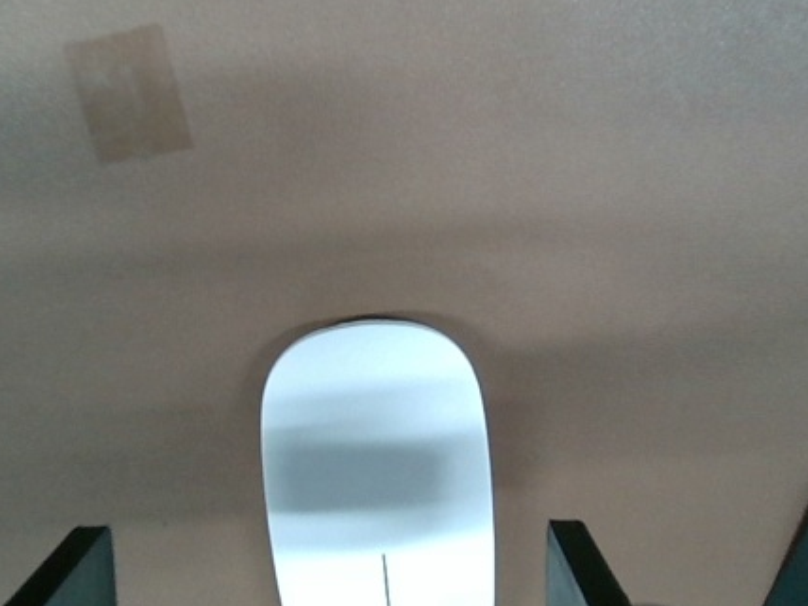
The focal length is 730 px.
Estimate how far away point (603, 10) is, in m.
0.174
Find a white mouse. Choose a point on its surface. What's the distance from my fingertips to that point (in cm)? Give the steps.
Where the fingertips would meet: at (333, 537), depth ~ 16.4 cm
White mouse: at (376, 455), depth ~ 18.8 cm
Ahead = object depth - fingertip depth = 18.8 - 16.4 = 2.4 cm
Right of the fingertips ~ 1.0 cm
Down from the fingertips ~ -1.2 cm
Straight-line distance = sqrt(ahead**2 + right**2 + down**2) = sqrt(2.4**2 + 1.0**2 + (-1.2)**2) = 2.9 cm
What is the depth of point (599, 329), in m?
0.198
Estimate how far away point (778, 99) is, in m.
0.181
